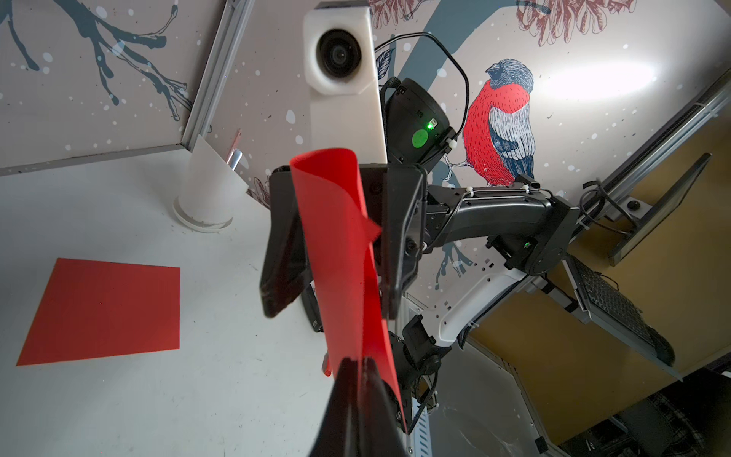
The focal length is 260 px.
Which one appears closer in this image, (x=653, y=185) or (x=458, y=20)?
(x=458, y=20)

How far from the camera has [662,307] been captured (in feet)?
2.529

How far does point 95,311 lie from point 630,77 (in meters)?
1.091

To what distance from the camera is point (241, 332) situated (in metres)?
0.437

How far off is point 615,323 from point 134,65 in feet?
4.064

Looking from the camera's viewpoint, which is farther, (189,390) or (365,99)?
(189,390)

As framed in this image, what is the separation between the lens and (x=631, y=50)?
572mm

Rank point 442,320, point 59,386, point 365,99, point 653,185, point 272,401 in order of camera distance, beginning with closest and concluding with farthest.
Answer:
point 365,99 → point 59,386 → point 272,401 → point 442,320 → point 653,185

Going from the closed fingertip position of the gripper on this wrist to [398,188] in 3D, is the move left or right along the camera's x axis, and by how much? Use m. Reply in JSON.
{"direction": "right", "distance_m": 0.020}

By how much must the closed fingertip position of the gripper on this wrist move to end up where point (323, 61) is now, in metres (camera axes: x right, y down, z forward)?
(-0.020, -0.130, 0.040)

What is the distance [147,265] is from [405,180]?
0.482 m

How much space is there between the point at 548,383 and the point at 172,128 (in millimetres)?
1488

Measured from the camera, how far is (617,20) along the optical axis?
1.831 feet

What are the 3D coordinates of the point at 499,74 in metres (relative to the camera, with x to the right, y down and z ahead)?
(0.338, -0.340, 0.624)

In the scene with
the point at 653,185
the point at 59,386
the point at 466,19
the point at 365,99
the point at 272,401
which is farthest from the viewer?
the point at 653,185

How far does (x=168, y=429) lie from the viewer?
0.982 feet

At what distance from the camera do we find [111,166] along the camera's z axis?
1.747 feet

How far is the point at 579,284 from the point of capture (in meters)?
0.627

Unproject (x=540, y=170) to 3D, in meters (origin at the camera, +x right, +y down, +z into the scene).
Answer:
(0.479, -0.133, 0.683)

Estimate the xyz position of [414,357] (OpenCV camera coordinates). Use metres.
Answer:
(0.107, 0.251, 0.512)

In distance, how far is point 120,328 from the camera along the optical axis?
1.125 ft

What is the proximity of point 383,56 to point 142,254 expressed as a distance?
65.4 centimetres

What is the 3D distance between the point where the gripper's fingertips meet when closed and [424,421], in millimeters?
551

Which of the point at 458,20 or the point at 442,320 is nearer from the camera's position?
the point at 442,320

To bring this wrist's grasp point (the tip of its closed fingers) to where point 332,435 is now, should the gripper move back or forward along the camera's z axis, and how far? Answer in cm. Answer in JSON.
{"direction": "back", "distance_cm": 3.3}

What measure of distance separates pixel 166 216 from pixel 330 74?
0.547 metres

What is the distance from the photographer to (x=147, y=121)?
65.2cm
